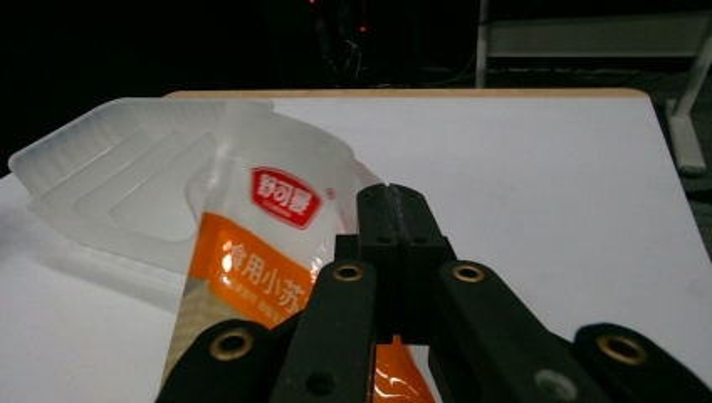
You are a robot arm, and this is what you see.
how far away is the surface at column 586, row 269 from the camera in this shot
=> about 24.2 cm
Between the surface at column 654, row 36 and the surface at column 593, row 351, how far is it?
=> about 175.8 cm
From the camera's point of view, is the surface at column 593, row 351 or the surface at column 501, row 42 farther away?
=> the surface at column 501, row 42
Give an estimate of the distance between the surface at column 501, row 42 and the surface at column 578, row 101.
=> about 133.6 cm
